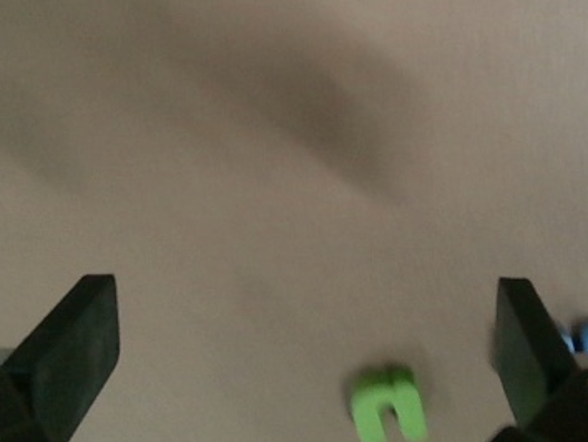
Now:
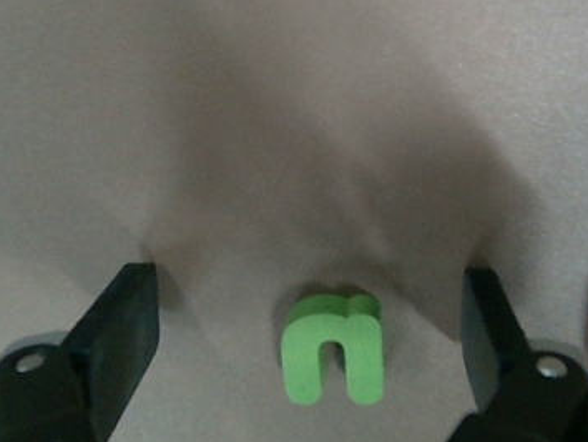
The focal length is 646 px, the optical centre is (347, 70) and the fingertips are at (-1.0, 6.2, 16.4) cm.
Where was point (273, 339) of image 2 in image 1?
[345, 407]
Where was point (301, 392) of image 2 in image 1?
[371, 441]
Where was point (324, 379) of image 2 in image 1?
[386, 430]
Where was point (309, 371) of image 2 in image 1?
[374, 425]
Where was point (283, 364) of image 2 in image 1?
[355, 423]
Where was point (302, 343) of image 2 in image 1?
[365, 407]
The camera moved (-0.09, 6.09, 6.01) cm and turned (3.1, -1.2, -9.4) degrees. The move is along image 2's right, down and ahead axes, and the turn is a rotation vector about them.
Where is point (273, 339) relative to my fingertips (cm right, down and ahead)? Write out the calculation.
Match in image 1: (345, 407)
Lens distortion: small
With the camera's turn undone = (345, 407) rotated by (-3.1, 1.2, 9.4) degrees = (299, 448)
Shift in y = 448 - 339 = 109 px
Pixels from centre = 448 - 70 = 378 px
Depth = (focal length × move down - pixels from centre × move ahead) / shift = (646 × 6.09 - 378 × 6.01) / 109 = (3934.14 - 2271.78) / 109 = 1662.36 / 109 = 15.3 cm
Right of the camera = (x - centre x) × depth / focal length = (273 - 347) × 15.3 / 646 = -1.8 cm
Down from the camera = (y - centre y) × depth / focal length = (339 - 70) × 15.3 / 646 = 6.4 cm
From the fingertips = (right, down, depth) - fingertips = (-1.8, 6.4, 15.3) - (-1.0, 6.2, 16.4) = (-0.8, 0.2, -1.1) cm
Would closing now pinch that exact spot? yes
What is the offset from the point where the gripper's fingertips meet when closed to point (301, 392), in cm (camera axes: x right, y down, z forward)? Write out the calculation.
Match in image 1: (371, 441)
Lens distortion: small
With the camera's turn undone = (371, 441) rotated by (-3.1, 1.2, 9.4) degrees = (320, 489)
Shift in y = 489 - 392 = 97 px
Pixels from centre = 489 - 70 = 419 px
Depth = (focal length × move down - pixels from centre × move ahead) / shift = (646 × 6.09 - 419 × 6.01) / 97 = (3934.14 - 2518.19) / 97 = 1415.95 / 97 = 14.6 cm
Right of the camera = (x - centre x) × depth / focal length = (301 - 347) × 14.6 / 646 = -1.0 cm
Down from the camera = (y - centre y) × depth / focal length = (392 - 70) × 14.6 / 646 = 7.3 cm
From the fingertips = (right, down, depth) - fingertips = (-1.0, 7.3, 14.6) - (-1.0, 6.2, 16.4) = (0.0, 1.1, -1.8) cm
Would closing now pinch that exact spot? yes
